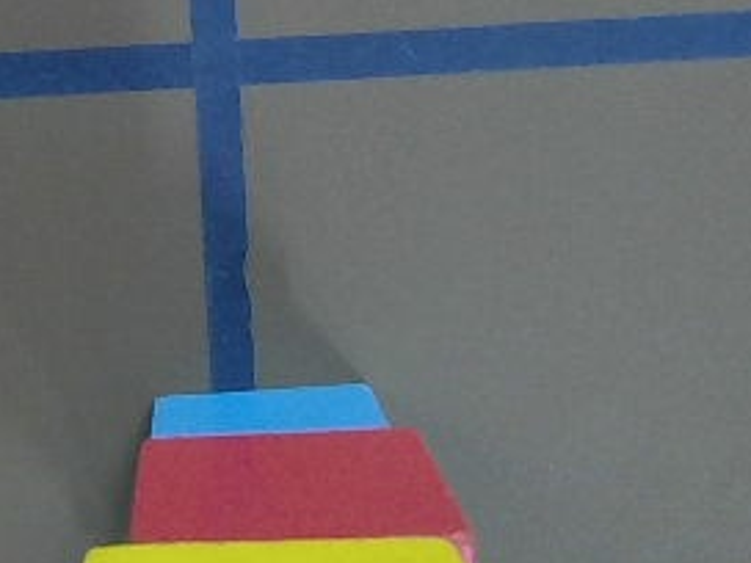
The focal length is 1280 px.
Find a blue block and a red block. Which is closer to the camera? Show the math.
Blue block: pixel (340, 404), depth ≈ 27.0 cm
Red block: pixel (346, 481), depth ≈ 22.3 cm
Depths: 22.3 < 27.0
Closer: red block
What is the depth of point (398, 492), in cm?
21.7
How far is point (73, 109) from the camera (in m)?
0.279
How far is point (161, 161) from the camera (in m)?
0.280
